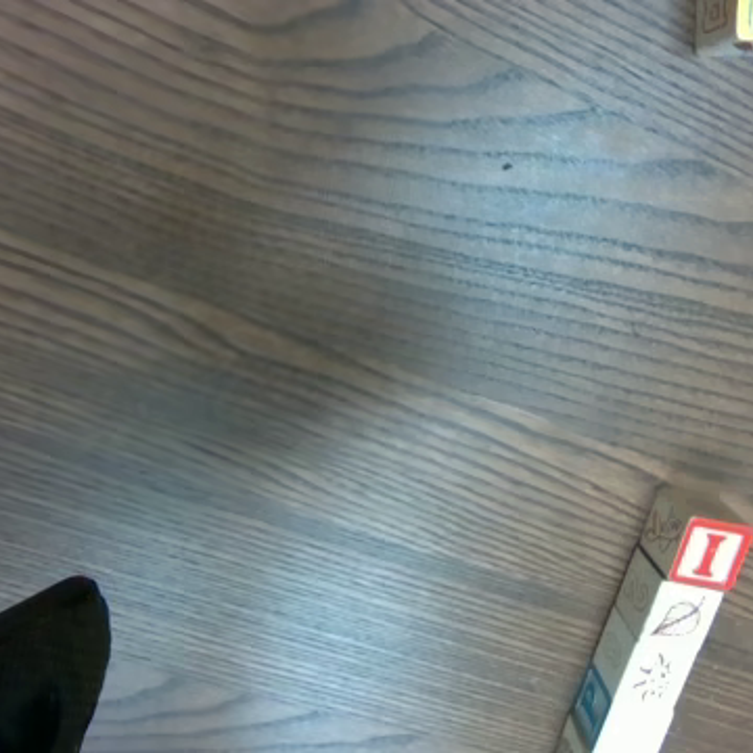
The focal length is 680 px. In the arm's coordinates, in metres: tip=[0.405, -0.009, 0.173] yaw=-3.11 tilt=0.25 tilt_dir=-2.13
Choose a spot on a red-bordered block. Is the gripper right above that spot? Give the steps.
Red-bordered block: at (714, 546)
Going straight down, the gripper lands at: (387, 353)
Offset right in the picture: about 0.130 m
Offset up in the picture: about -0.076 m
Picture right, in the arm's axes = (cos(yaw), sin(yaw)) = (cos(-3.11), sin(-3.11)) = (-1.000, -0.032)
Picture up, in the arm's axes = (-sin(yaw), cos(yaw)) = (0.032, -1.000)
Move = offset right * picture right + offset up * picture up = 0.130 * (-1.000, -0.032) + (-0.076) * (0.032, -1.000) = (-0.132, 0.072) m
Target = tip + move = (0.405, -0.009) + (-0.132, 0.072) = (0.273, 0.063) m
Length of the move = sqrt((-0.132)^2 + 0.072^2) = 0.150 m
Lined up (within 0.02 m)? 0.150 >= 0.02, so no
